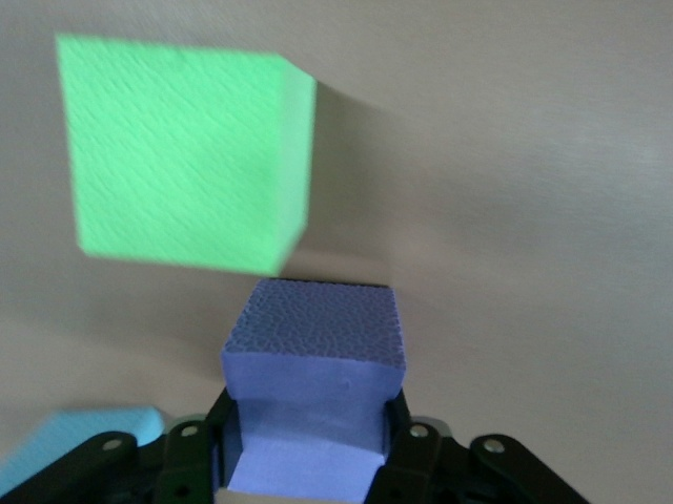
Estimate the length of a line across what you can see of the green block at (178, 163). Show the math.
True span ≈ 5.9 cm
Opposite edges: (169, 262), (189, 47)
Span in the image = √((189 − 169)² + (262 − 47)²) = 216 px
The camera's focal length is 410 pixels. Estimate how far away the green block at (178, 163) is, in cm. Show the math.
Distance = focal length × true span / span in the image = 410 × 5.9 / 216 = 11.2 cm
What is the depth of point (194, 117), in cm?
10.7
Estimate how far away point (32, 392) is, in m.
0.218
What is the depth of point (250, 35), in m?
0.157
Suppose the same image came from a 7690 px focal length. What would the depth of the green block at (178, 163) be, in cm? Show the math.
Distance = focal length × true span / span in the image = 7690 × 5.9 / 216 = 210.1 cm
